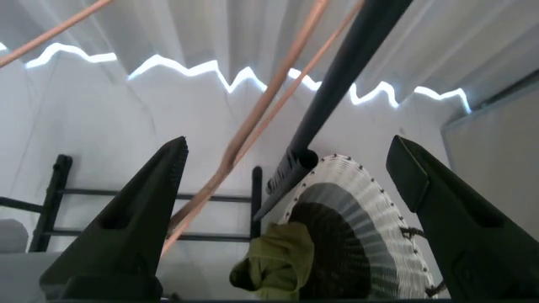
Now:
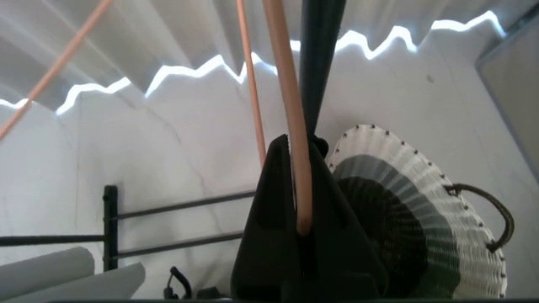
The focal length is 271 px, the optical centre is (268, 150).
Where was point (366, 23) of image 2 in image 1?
hidden
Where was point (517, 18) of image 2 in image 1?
[482, 101]
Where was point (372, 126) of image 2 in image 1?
[348, 158]
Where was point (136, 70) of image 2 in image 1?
[126, 49]
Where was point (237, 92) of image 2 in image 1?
[225, 99]
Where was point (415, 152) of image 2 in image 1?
[381, 191]
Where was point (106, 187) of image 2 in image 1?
[60, 156]
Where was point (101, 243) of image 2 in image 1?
[37, 215]
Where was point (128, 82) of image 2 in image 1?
[114, 58]
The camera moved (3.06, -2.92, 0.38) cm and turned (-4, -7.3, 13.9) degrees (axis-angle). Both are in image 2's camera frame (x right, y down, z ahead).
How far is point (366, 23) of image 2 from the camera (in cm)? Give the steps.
In image 1: hidden, so can't triangulate
Estimated depth: about 105.3 cm
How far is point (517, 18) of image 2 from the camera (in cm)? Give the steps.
In image 1: (482, 101)
Lens distortion: small
Corrected for the turn = (482, 101) rotated by (4, 7.3, -13.9) degrees = (526, 12)
Shift in x = 526 - 517 = 9 px, too small to triangulate
Estimated depth: about 103.8 cm
